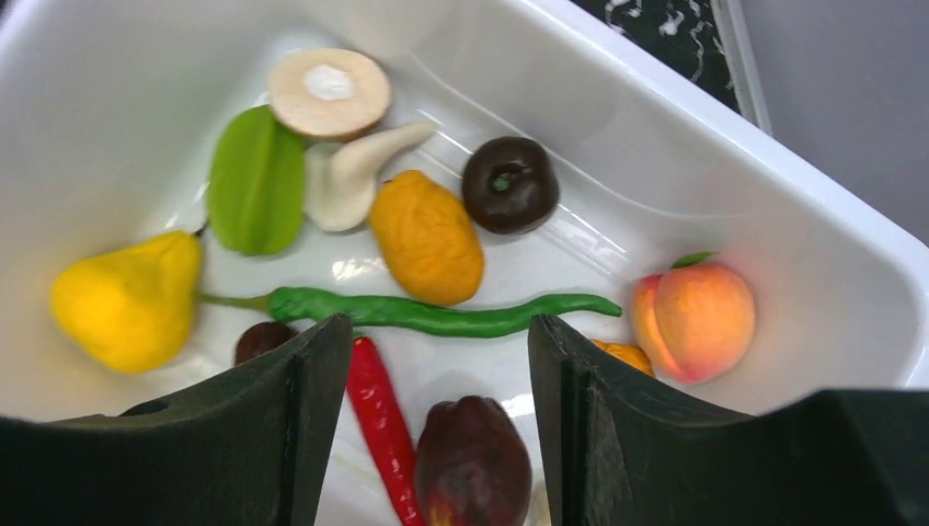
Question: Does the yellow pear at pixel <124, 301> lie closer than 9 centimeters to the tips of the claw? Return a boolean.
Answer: false

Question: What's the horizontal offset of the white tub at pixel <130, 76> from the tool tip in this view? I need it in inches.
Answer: Close to 6.3 inches to the left.

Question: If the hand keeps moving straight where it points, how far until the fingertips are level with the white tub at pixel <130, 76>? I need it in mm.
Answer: Around 149 millimeters forward.

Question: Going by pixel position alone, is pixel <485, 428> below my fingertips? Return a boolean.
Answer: True.

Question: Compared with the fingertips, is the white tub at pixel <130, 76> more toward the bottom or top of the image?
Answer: The white tub at pixel <130, 76> is closer to the top edge than the fingertips.

